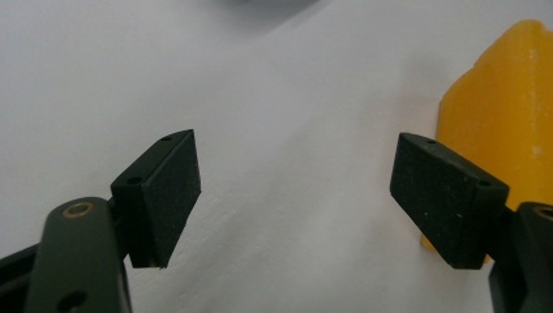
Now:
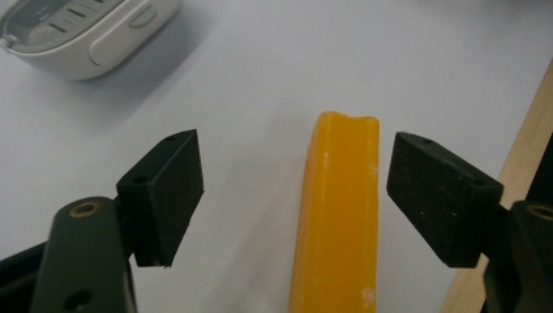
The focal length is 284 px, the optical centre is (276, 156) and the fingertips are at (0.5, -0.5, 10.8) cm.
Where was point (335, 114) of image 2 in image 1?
[538, 24]
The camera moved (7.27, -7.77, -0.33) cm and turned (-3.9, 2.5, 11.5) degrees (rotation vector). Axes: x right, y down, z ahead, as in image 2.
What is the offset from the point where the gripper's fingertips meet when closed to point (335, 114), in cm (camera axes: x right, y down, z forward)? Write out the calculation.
In image 1: (538, 24)
Lens distortion: small
Corrected for the turn = (538, 24) rotated by (3.9, -2.5, -11.5) degrees = (493, -44)
Shift in x = 493 − 335 = 158 px
Pixels from centre = 493 − 276 = 217 px
Depth = (focal length × move right − pixels from centre × move ahead) / shift = (284 × 7.27 − 217 × (-0.33)) / 158 = (2064.68 − (-71.61)) / 158 = 2136.29 / 158 = 13.5 cm
Right of the camera = (x − centre x) × depth / focal length = (335 − 276) × 13.5 / 284 = 2.8 cm
Down from the camera = (y − centre y) × depth / focal length = (114 − 156) × 13.5 / 284 = -2.0 cm
From the fingertips = (right, down, depth) − fingertips = (2.8, -2.0, 13.5) − (0.5, -0.5, 10.8) = (2.3, -1.5, 2.7) cm
Would the fingertips close on that exact spot? no
